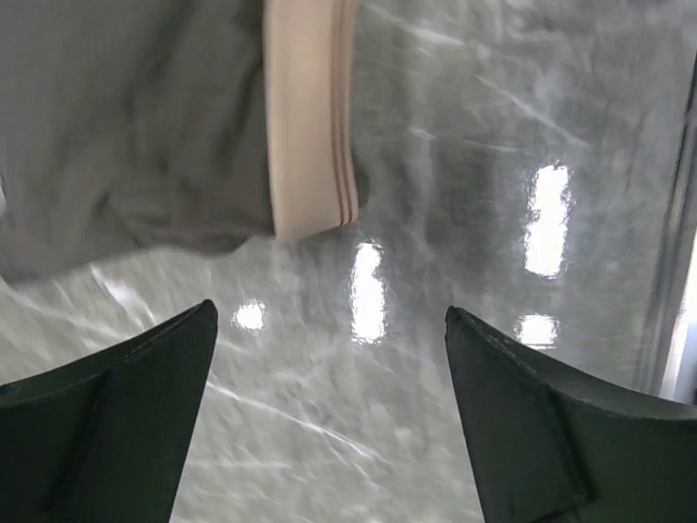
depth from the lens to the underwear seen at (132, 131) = 18.3cm
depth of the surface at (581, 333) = 18.7cm
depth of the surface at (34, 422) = 6.5cm
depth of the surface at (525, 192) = 17.6cm
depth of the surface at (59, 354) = 26.2cm
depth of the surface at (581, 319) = 18.5cm
